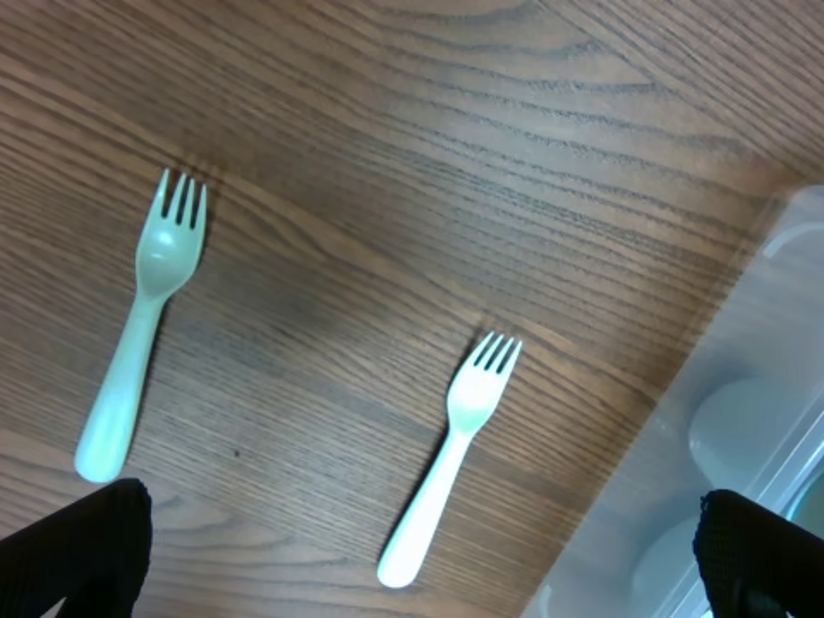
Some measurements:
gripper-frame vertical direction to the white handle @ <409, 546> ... down
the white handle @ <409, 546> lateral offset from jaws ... 1 cm to the left
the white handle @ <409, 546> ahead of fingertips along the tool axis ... 14 cm
